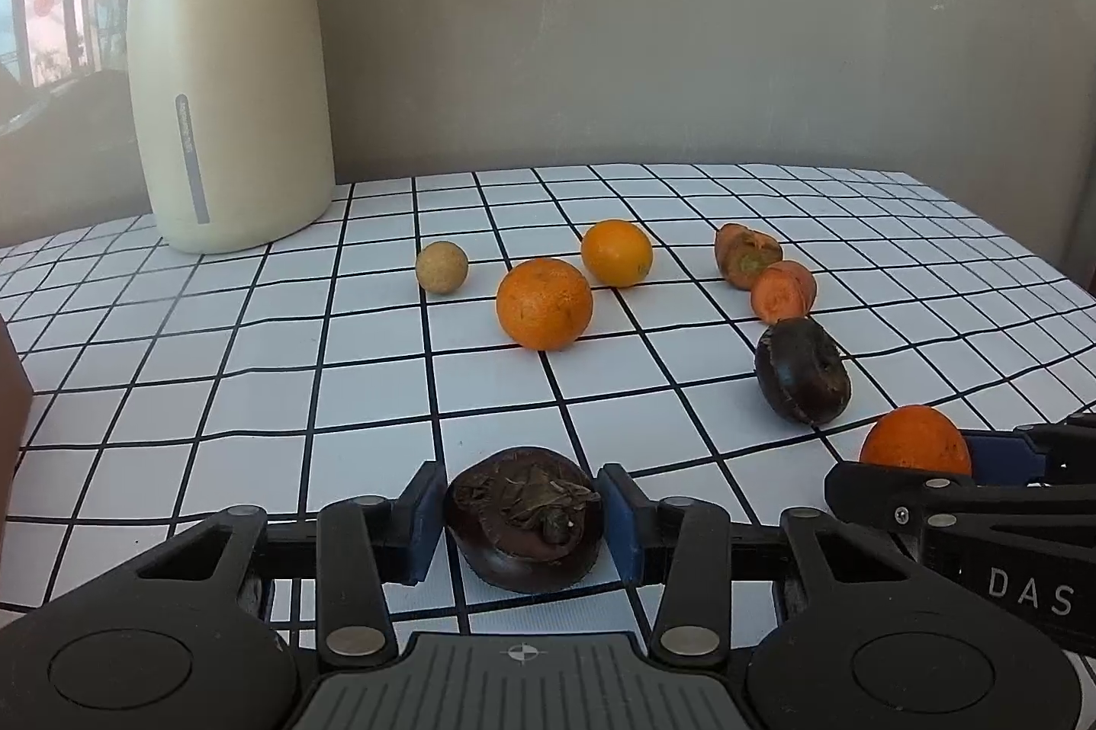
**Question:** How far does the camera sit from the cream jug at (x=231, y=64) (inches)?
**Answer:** About 10.3 inches

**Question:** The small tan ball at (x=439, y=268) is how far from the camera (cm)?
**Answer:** About 26.2 centimetres

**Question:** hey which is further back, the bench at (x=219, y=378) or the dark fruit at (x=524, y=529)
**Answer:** The bench

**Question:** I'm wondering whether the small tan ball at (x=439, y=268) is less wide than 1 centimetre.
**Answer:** No

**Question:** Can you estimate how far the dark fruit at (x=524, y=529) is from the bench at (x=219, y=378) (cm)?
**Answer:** About 16.3 centimetres

